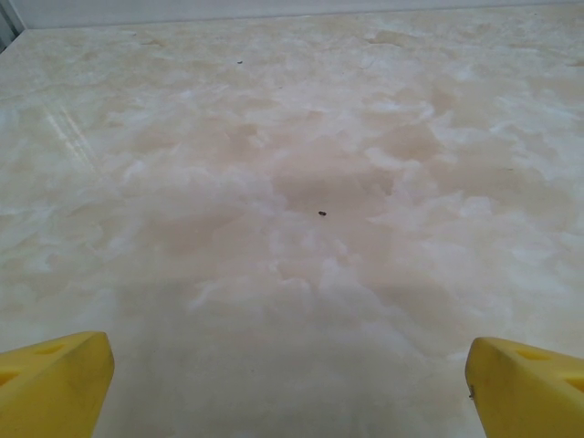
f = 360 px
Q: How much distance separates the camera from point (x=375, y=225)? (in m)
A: ~0.193 m
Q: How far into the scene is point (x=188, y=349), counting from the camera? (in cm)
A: ~15.6 cm
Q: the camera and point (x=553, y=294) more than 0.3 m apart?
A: No
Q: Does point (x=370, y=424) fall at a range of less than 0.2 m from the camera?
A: Yes
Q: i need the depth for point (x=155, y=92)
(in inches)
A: ~11.2 in
